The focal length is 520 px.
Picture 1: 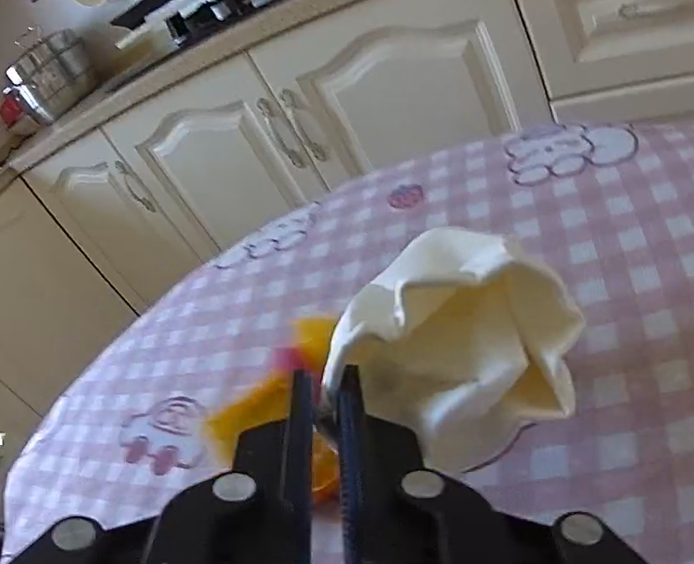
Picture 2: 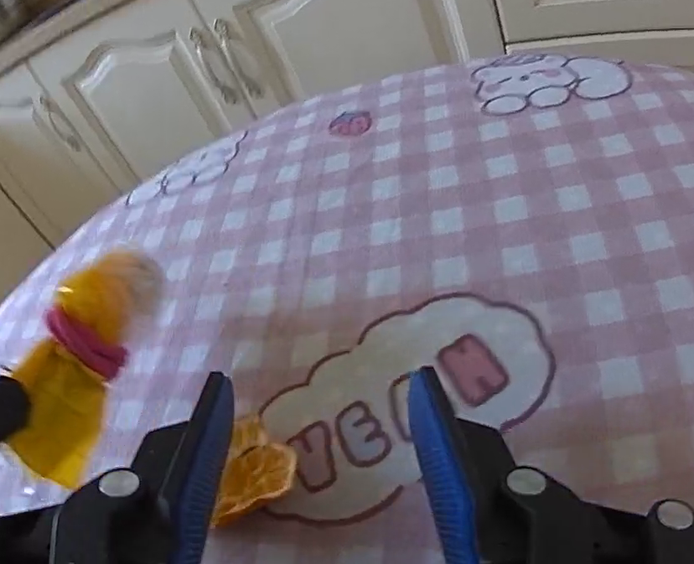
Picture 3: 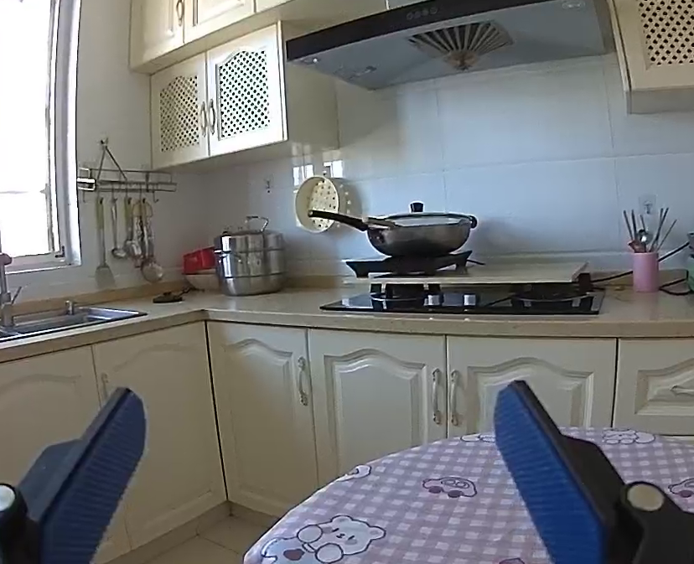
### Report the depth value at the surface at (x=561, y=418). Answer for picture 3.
108.3 cm

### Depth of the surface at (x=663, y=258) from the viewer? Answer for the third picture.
133.4 cm

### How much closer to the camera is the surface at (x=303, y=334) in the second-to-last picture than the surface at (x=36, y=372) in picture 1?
96.8 cm

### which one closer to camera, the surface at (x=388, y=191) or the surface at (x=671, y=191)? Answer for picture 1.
The surface at (x=671, y=191)

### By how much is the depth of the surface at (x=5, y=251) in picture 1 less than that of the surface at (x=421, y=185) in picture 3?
72.3 cm

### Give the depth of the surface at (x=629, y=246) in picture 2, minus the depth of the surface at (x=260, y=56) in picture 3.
-158.1 cm

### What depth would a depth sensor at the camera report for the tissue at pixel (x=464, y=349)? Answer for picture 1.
13.7 cm

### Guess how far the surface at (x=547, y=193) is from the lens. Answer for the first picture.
25.4 cm

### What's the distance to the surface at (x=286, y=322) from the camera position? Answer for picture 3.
146.3 cm

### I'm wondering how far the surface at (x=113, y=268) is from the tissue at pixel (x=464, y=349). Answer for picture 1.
136.6 cm

